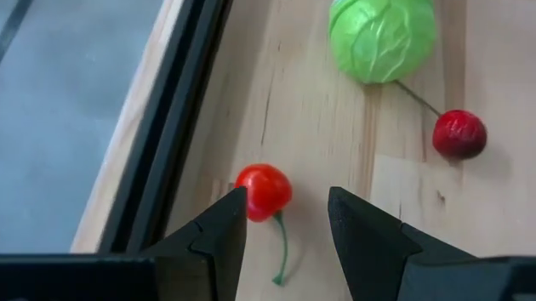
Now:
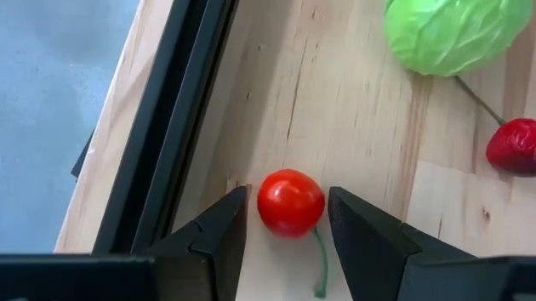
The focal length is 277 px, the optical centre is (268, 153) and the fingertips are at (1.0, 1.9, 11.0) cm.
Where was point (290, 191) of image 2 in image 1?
[260, 179]
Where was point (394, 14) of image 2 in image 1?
[334, 38]
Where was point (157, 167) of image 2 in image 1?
[152, 170]
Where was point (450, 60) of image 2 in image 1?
[379, 68]
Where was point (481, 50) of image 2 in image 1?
[400, 57]
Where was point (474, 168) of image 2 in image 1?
[425, 157]
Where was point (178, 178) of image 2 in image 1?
[171, 178]
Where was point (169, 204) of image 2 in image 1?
[164, 200]
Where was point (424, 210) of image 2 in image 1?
[384, 198]
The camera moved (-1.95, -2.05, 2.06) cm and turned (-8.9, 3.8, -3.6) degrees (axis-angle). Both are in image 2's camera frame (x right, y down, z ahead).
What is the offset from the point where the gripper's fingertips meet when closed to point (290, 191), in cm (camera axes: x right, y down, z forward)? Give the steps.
In image 1: (260, 179)
Lens distortion: small
With the camera's turn undone = (260, 179) rotated by (8.9, -3.8, 3.6) degrees = (241, 135)
Disparity in y = 135 - 191 = -56 px
Pixels from centre = 135 - 153 = -18 px
Depth = (focal length × move down - pixels from centre × move ahead) / disparity = (277 × (-2.05) - (-18) × 2.06) / (-56) = (-567.85 - (-37.08)) / (-56) = -530.77 / (-56) = 9.5 cm
Right of the camera = (x - centre x) × depth / focal length = (290 - 268) × 9.5 / 277 = 0.8 cm
Down from the camera = (y - centre y) × depth / focal length = (191 - 153) × 9.5 / 277 = 1.3 cm
From the fingertips = (right, down, depth) - fingertips = (0.8, 1.3, 9.5) - (1.0, 1.9, 11.0) = (-0.2, -0.6, -1.5) cm
Between the fingers? maybe
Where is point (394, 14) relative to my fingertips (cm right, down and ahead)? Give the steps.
In image 1: (334, 38)
Lens distortion: small
With the camera's turn undone = (334, 38) rotated by (8.9, -3.8, 3.6) degrees = (328, -10)
Disparity in x = 328 - 394 = -66 px
Pixels from centre = 328 - 268 = 60 px
Depth = (focal length × move right - pixels from centre × move ahead) / disparity = (277 × (-1.95) - 60 × 2.06) / (-66) = (-540.15 - 123.6) / (-66) = -663.75 / (-66) = 10.1 cm
Right of the camera = (x - centre x) × depth / focal length = (394 - 268) × 10.1 / 277 = 4.6 cm
Down from the camera = (y - centre y) × depth / focal length = (14 - 153) × 10.1 / 277 = -5.1 cm
From the fingertips = (right, down, depth) - fingertips = (4.6, -5.1, 10.1) - (1.0, 1.9, 11.0) = (3.6, -7.0, -0.9) cm
Between the fingers? no
